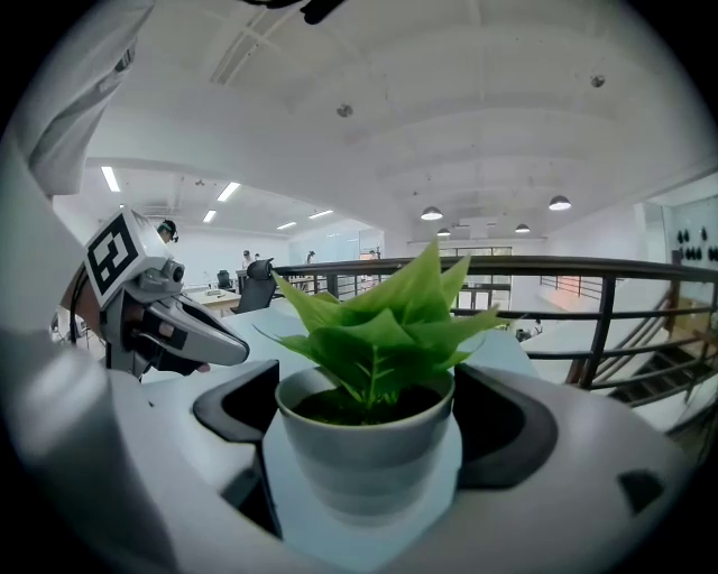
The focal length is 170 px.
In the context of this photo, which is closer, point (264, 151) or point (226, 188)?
point (264, 151)

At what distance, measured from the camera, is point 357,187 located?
3.704m

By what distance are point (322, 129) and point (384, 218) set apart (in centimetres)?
306.1

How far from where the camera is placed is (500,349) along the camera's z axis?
36.7cm

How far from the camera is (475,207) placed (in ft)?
16.582

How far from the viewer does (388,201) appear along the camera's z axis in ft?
16.650

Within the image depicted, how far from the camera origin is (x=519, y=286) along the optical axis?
207.16 inches

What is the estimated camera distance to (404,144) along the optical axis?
2930 millimetres

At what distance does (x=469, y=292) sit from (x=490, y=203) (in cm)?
362.4

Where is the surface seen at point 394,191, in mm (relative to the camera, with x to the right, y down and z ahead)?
(937, -2871, 4825)

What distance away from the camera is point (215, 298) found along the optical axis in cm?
131.8

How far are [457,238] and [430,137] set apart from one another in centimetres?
428.5

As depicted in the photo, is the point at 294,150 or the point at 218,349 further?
the point at 294,150

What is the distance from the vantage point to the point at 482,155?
9.128 ft

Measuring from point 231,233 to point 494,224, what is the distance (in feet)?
32.493

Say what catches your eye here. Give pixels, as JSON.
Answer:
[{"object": "plant", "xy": [369, 335]}]

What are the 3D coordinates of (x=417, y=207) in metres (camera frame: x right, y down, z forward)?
(1.962, -2.766, 5.725)

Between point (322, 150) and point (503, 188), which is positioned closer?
point (322, 150)
